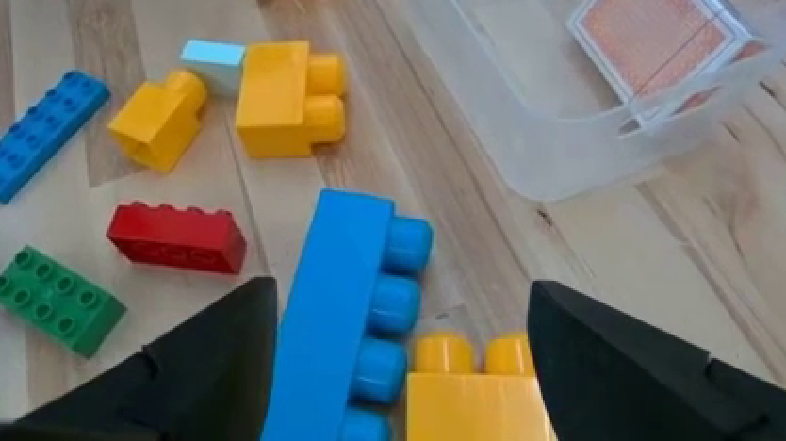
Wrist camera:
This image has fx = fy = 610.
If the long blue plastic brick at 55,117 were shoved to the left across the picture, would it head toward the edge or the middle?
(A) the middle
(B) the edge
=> B
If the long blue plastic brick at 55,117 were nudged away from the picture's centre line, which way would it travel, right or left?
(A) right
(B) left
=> B
